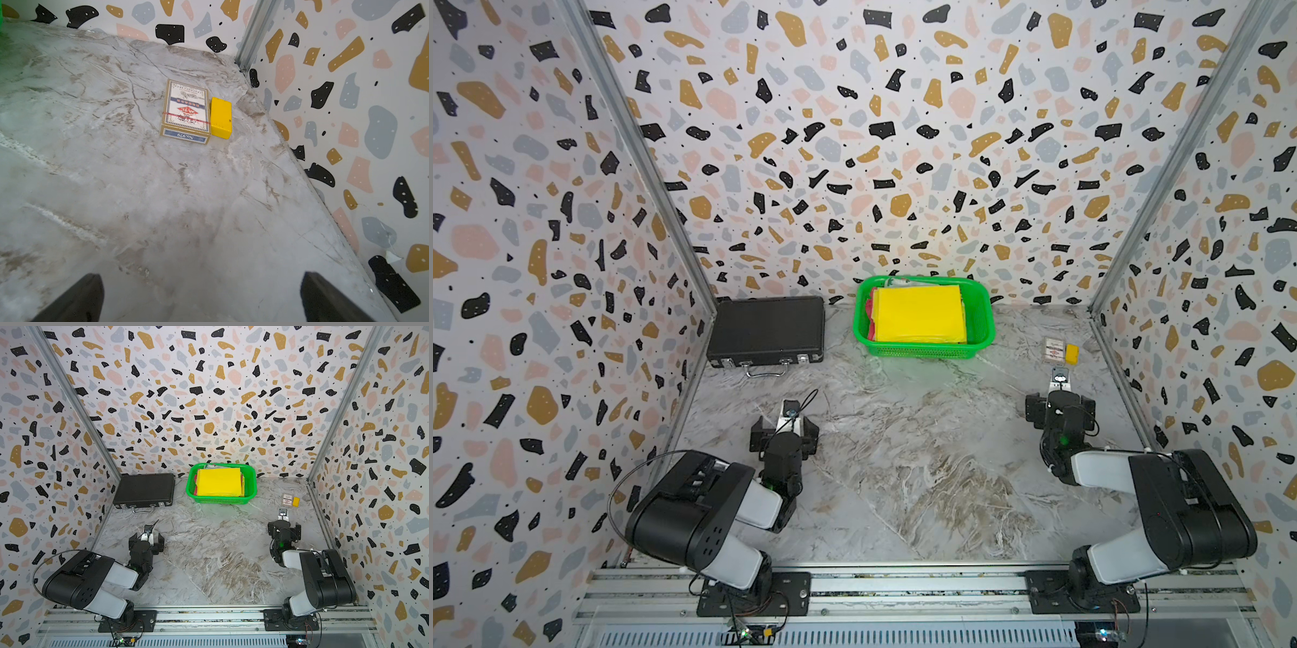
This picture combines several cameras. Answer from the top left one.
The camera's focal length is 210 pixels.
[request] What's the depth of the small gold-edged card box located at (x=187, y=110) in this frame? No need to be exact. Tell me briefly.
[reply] Roughly 0.26 meters from the viewpoint.
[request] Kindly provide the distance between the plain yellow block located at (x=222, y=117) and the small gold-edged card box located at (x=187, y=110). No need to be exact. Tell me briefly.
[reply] I get 0.05 meters.
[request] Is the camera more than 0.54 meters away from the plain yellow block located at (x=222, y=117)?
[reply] no
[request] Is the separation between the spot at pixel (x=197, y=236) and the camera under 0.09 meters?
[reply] no
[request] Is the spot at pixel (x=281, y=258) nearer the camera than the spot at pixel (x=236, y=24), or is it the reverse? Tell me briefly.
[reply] Going with the spot at pixel (x=281, y=258).
